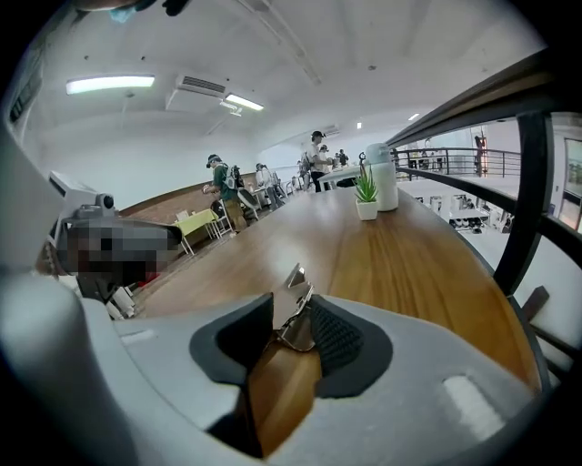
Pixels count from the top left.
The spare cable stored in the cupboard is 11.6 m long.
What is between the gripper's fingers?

A shiny metallic object

depth from camera for the spot at pixel x=296, y=136

Around 382 cm.

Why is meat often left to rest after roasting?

Resting helps the meat keep more of its juices when it is cut.

Work out whether the spot at pixel x=218, y=134 or the spot at pixel x=366, y=243 is the more distant one.

My answer is the spot at pixel x=218, y=134.

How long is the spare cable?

The spare cable is 11.6 m long.

distance from camera to the spot at pixel x=196, y=157?

I'd say 277 cm.

For this image, is the camera closer to the spot at pixel x=184, y=248 or not, when compared with the plant located at x=366, y=196? True or false?

false

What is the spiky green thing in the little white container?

A small potted plant

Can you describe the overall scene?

A gripper with dark fingertips is over a brown wooden surface in a large, bright room with white walls. A black railing runs along the right side, overlooking a lower area. Several people and some tables and chairs can be seen in the background.

